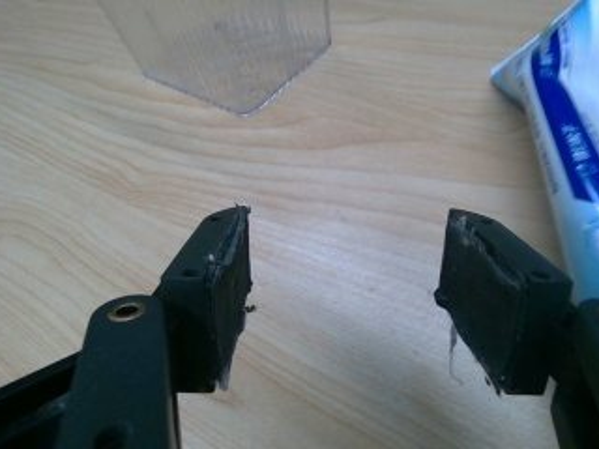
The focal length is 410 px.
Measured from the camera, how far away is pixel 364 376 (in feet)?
0.425

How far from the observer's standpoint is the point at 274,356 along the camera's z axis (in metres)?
0.139

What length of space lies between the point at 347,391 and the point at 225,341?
0.208ft

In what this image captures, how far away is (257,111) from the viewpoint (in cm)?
22.0

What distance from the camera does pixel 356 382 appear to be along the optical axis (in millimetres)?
129

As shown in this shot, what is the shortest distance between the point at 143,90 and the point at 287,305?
18.0 cm

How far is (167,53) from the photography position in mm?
220

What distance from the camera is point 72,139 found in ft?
0.781

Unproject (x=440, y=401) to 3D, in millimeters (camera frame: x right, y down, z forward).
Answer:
(43, 54, 121)

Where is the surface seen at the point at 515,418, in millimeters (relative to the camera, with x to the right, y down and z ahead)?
(63, 56, 115)

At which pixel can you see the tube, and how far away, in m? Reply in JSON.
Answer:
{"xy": [592, 159], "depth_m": 0.118}

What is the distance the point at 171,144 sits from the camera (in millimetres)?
217

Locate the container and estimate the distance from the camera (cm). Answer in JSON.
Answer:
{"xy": [227, 47], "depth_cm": 18.7}

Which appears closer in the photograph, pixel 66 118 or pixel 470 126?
pixel 470 126

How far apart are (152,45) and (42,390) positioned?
205 mm

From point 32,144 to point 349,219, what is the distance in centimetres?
19.8

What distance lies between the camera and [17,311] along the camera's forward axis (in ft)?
0.566

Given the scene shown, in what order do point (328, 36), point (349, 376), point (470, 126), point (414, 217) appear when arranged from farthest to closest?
point (328, 36) → point (470, 126) → point (414, 217) → point (349, 376)

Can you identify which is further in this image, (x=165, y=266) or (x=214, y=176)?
(x=214, y=176)
